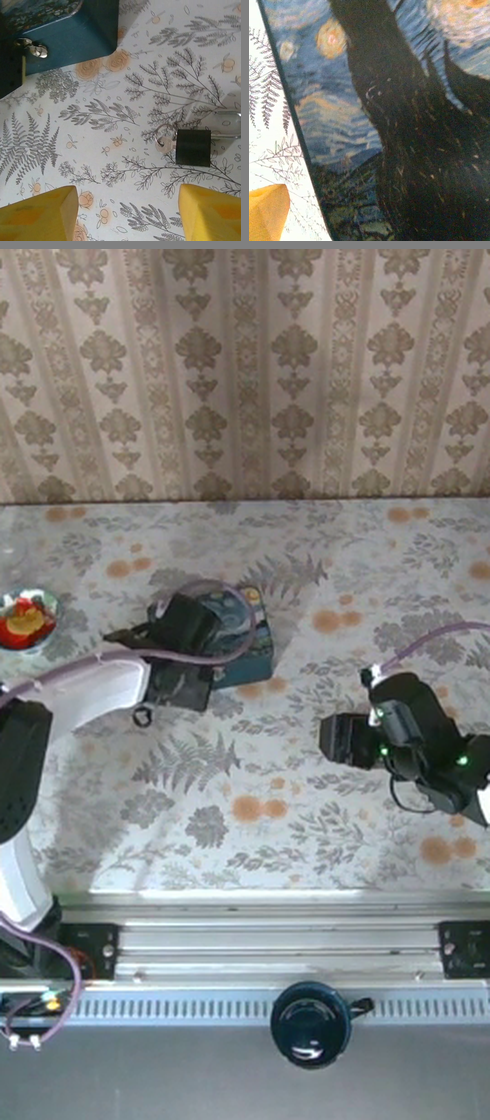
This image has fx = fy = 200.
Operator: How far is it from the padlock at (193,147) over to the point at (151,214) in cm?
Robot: approximately 7.2cm
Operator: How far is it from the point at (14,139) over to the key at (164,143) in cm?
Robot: approximately 21.6cm
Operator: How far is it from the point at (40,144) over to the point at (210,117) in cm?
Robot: approximately 20.6cm
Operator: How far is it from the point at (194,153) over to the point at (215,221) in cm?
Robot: approximately 10.5cm
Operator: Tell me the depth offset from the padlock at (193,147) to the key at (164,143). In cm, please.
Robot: approximately 2.6cm
